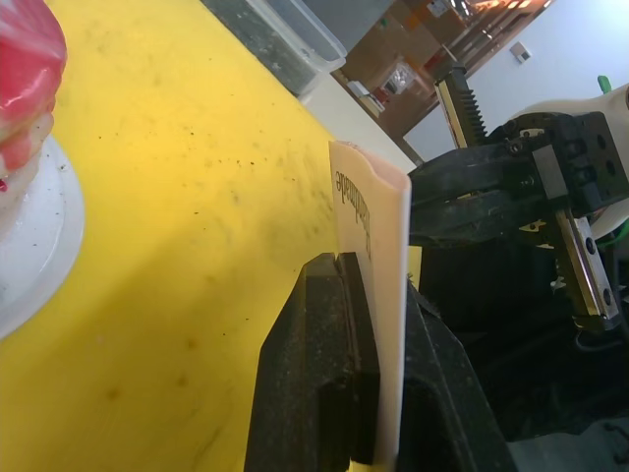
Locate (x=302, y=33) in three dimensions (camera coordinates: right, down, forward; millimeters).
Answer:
(-13, -235, 438)

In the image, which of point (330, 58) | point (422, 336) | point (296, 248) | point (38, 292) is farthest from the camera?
point (330, 58)

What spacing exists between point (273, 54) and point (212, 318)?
289mm

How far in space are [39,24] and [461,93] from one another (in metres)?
0.149

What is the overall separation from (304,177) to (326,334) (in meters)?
0.229

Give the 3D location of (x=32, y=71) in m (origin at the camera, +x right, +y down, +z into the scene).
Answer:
(-0.068, -0.041, 0.093)

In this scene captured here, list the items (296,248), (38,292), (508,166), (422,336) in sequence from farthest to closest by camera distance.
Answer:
(296,248), (508,166), (38,292), (422,336)

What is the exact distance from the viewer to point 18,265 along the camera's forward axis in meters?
0.111

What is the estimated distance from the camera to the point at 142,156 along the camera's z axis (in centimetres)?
18.6

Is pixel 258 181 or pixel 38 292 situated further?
pixel 258 181

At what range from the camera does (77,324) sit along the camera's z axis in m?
0.123

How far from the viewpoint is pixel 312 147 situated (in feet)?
1.076

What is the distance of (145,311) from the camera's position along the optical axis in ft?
0.464

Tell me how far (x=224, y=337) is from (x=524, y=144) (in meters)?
0.138

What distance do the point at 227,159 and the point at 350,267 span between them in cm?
17.4

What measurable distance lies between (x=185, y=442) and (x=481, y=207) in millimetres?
125

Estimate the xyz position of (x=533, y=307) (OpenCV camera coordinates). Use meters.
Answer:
(0.442, 0.135, 0.779)

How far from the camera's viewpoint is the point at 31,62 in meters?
0.093

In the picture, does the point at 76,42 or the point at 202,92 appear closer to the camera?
the point at 76,42

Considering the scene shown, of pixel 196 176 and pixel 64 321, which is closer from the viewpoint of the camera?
pixel 64 321

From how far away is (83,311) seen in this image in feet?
0.415

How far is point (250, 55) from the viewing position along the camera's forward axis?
1.156ft

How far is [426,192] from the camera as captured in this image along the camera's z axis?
0.417 ft
